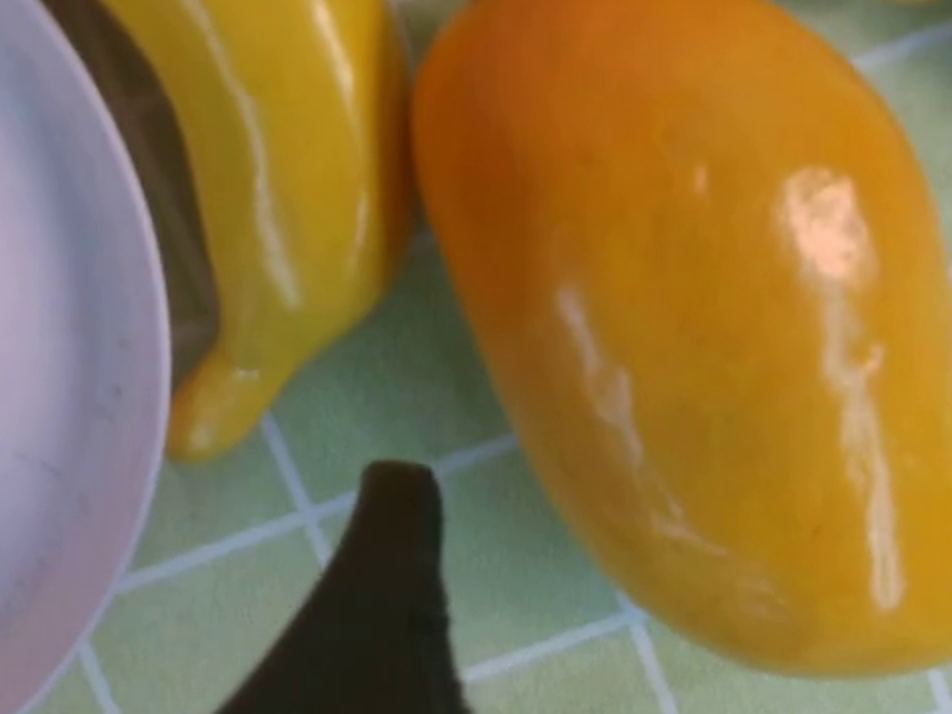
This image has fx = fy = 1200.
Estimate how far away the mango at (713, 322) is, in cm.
15.6
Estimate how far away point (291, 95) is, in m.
0.169
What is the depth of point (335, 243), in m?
0.177
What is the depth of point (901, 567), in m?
0.156
